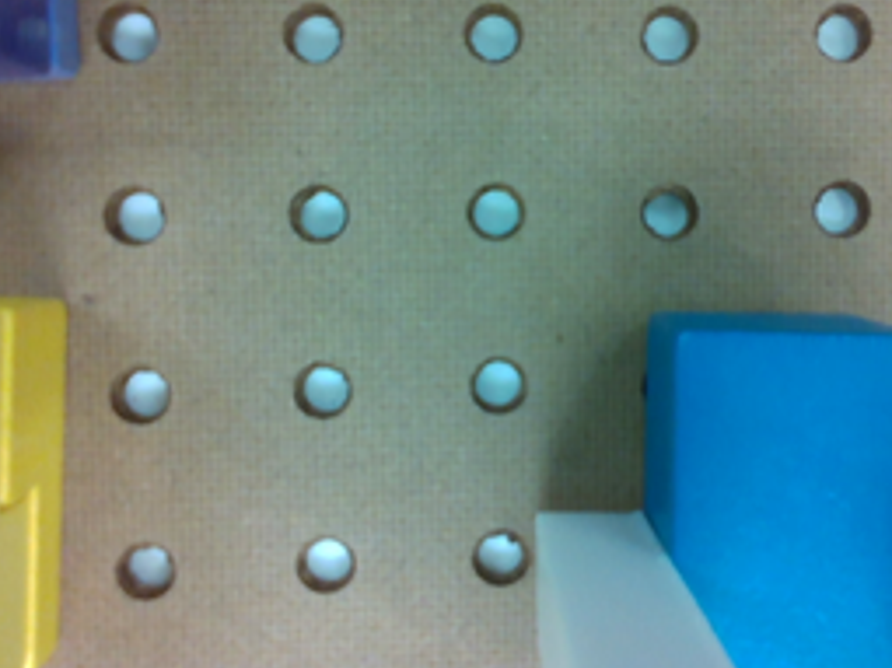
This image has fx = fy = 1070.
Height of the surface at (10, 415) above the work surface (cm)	2
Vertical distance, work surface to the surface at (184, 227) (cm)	0
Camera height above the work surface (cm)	15
